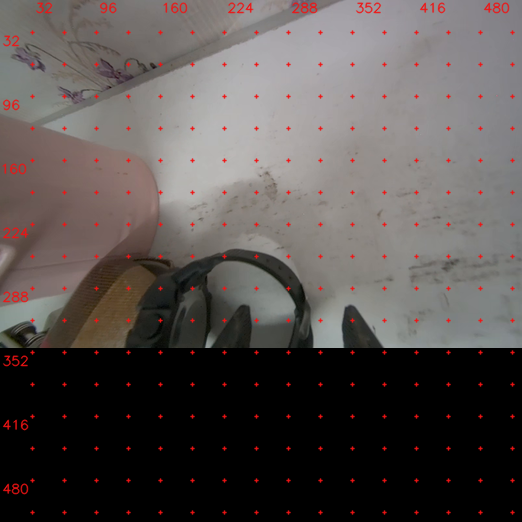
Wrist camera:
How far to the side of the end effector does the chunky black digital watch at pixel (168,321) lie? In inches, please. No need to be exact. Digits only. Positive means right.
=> -2
